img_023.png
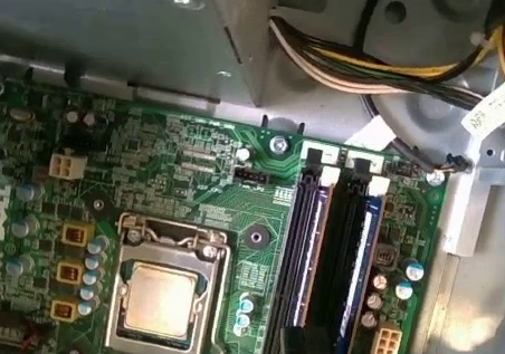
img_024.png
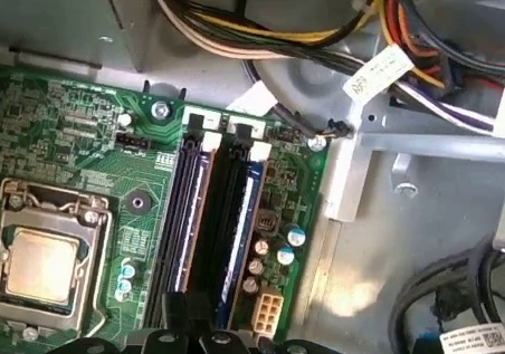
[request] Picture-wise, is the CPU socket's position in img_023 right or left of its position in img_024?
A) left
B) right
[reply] B
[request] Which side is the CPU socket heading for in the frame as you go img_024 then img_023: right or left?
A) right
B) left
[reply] A
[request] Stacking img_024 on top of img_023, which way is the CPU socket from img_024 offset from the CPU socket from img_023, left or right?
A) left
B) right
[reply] A
